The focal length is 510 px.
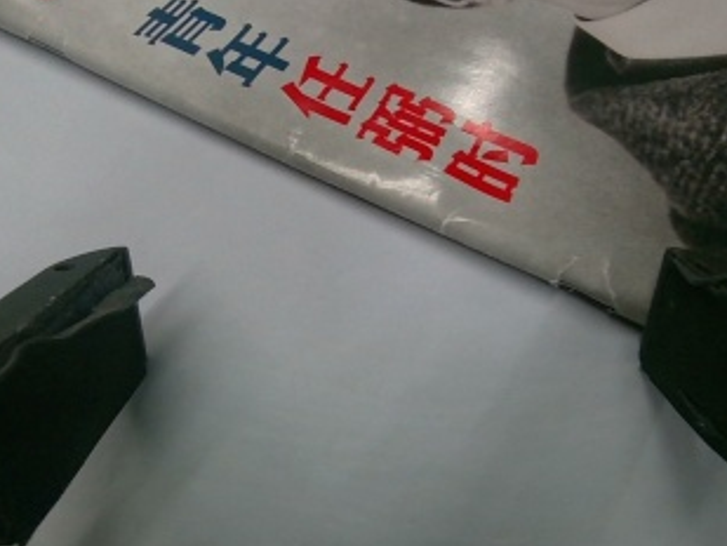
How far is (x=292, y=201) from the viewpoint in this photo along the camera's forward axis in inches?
4.29

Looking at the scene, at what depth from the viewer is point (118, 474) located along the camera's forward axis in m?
0.09

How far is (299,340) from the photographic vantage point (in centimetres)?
9.8

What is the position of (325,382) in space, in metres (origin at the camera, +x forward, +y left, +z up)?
(0.095, 0.007, -0.020)

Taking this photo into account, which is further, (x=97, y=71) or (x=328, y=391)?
(x=97, y=71)

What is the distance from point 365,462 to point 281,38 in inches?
3.85

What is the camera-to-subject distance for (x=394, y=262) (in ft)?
0.34

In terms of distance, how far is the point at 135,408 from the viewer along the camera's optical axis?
0.304 ft

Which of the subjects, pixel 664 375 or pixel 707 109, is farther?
pixel 707 109

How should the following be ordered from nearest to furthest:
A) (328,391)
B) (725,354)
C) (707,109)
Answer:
(725,354)
(328,391)
(707,109)

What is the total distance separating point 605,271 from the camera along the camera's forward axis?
10.3cm

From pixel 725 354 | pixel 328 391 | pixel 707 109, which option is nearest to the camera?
pixel 725 354

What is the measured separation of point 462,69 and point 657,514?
0.326ft

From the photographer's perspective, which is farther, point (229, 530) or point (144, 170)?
point (144, 170)

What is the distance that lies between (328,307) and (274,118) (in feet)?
0.15

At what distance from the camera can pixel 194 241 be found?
0.10 metres

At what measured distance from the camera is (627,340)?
100 mm

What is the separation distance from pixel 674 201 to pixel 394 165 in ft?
0.20

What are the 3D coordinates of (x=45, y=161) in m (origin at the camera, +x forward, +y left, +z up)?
(0.112, 0.071, 0.025)

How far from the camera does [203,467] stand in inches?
3.50

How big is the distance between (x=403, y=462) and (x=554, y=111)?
0.273 feet

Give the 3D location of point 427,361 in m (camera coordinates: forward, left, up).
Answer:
(0.097, -0.012, -0.017)

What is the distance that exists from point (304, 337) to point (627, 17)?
11.3 cm
